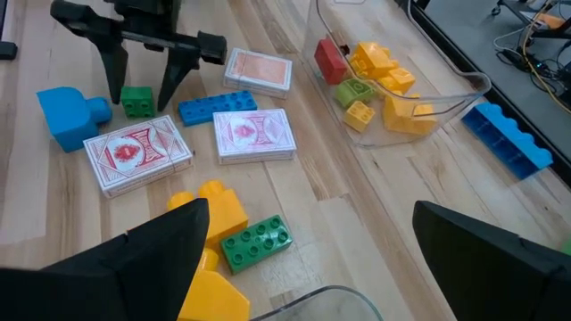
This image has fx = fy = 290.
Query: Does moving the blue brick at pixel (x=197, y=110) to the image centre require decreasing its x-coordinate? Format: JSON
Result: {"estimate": "no"}
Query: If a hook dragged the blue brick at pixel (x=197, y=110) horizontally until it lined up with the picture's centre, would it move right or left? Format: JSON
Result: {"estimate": "right"}
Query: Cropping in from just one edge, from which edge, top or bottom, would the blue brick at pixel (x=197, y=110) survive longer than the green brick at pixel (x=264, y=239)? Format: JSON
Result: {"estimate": "bottom"}
